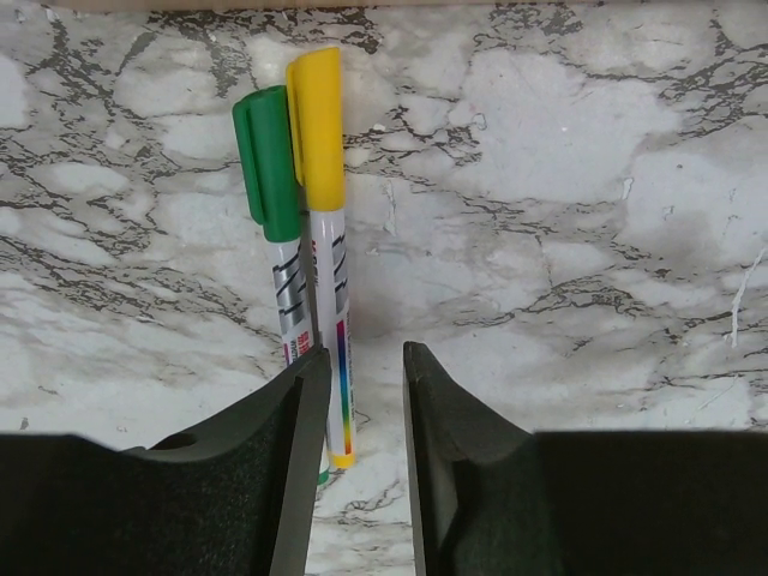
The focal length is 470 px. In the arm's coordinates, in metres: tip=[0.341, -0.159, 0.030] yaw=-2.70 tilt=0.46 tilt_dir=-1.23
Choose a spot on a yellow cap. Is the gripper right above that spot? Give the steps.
Yellow cap: pixel (313, 75)
Spot straight below the gripper: (365, 330)
Gap right in the image ≈ -0.011 m
Gap up in the image ≈ 0.080 m
Image right, in the arm's axes = (cos(yaw), sin(yaw)) = (cos(-2.70), sin(-2.70)) = (-0.904, -0.427)
Image up, in the arm's axes = (-sin(yaw), cos(yaw)) = (0.427, -0.904)
Move = gap right × image right + gap up × image up = -0.011 × (-0.904, -0.427) + 0.080 × (0.427, -0.904) = (0.044, -0.068) m
Target = tip + move = (0.341, -0.159) + (0.044, -0.068) = (0.385, -0.227) m
Length of the move = √(0.044² + (-0.068)²) = 0.081 m
Lined up (within 0.02 m)? 0.081 ≥ 0.02, so no
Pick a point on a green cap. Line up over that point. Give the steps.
Green cap: pixel (262, 126)
Spot straight below the gripper: (365, 330)
Gap right in the image ≈ -0.025 m
Gap up in the image ≈ 0.068 m
Image right, in the arm's axes = (cos(yaw), sin(yaw)) = (cos(-2.70), sin(-2.70)) = (-0.904, -0.427)
Image up, in the arm's axes = (-sin(yaw), cos(yaw)) = (0.427, -0.904)
Move = gap right × image right + gap up × image up = -0.025 × (-0.904, -0.427) + 0.068 × (0.427, -0.904) = (0.052, -0.051) m
Target = tip + move = (0.341, -0.159) + (0.052, -0.051) = (0.393, -0.210) m
Length of the move = √(0.052² + (-0.051)²) = 0.073 m
Lined up to begin with (within 0.02 m)? 0.073 ≥ 0.02, so no
